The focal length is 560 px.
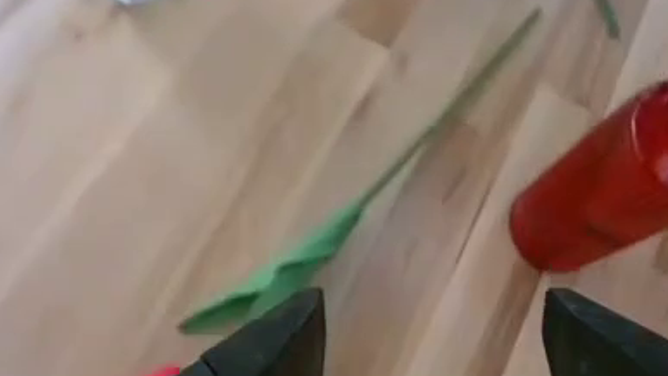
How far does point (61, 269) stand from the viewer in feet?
0.882

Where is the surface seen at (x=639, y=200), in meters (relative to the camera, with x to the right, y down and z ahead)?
(0.117, 0.005, 0.203)

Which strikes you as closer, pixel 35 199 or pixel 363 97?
pixel 35 199

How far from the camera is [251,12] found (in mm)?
327

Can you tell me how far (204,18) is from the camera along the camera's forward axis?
1.061 feet

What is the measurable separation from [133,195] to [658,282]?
0.284 m

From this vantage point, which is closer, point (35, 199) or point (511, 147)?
point (35, 199)

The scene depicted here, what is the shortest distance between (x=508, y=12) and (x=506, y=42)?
0.022m

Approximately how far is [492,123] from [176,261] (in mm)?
188

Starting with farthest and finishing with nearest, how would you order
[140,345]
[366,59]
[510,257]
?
[366,59]
[510,257]
[140,345]

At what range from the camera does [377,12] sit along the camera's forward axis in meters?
0.337

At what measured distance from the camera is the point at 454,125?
1.037ft

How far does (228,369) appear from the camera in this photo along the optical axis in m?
0.070

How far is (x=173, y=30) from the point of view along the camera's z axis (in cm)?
31.9

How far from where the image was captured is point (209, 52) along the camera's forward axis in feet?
1.036

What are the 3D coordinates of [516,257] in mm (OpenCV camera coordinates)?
(99, 38, 292)

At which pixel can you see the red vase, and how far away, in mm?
(637, 173), 197 mm

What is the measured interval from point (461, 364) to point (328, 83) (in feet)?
0.548
